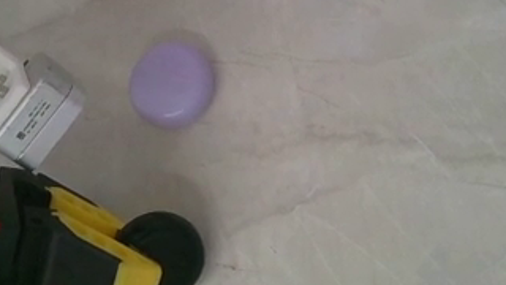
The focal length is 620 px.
To grasp the lilac case, the gripper must open about 5.0 cm.
Along the camera's viewing axis, the lilac case is 34.8 cm out.
